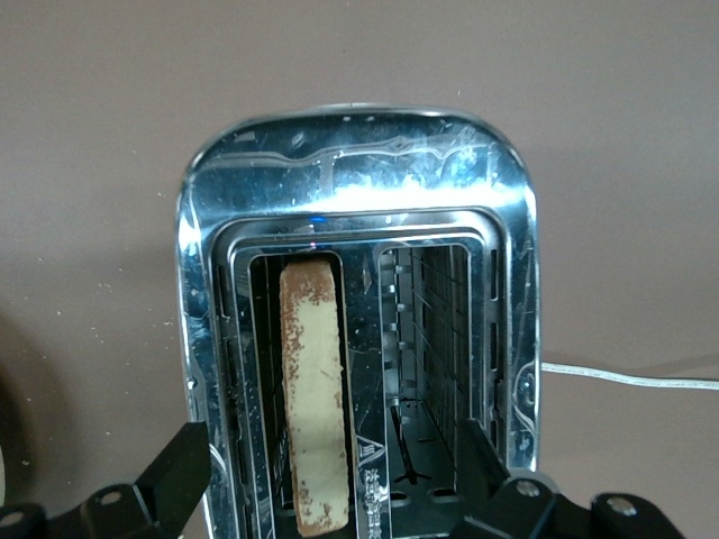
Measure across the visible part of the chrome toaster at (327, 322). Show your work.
Physical size ≈ 14.8 cm
Edges: (182, 327), (539, 317)
Size in the image = sqrt((539 - 182)^2 + (327 - 317)^2) = 357 px
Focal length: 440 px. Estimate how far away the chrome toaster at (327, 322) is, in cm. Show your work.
Depth = focal length * physical size / size in the image = 440 * 14.8 / 357 = 18.2 cm
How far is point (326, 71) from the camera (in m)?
0.331
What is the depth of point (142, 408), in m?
0.362
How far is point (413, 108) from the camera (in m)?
0.172
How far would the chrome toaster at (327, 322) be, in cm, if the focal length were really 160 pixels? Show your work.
Depth = focal length * physical size / size in the image = 160 * 14.8 / 357 = 6.6 cm
